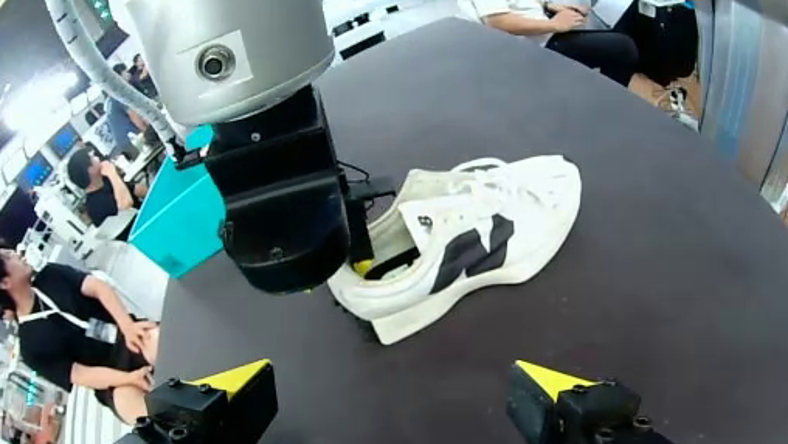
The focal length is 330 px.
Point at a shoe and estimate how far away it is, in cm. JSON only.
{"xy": [470, 227], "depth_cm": 28.0}
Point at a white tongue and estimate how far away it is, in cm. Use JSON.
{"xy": [422, 215], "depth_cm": 28.7}
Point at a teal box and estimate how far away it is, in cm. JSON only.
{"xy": [182, 215], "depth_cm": 48.3}
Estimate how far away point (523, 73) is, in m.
0.55
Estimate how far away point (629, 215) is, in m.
0.31
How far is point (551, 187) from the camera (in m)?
0.29
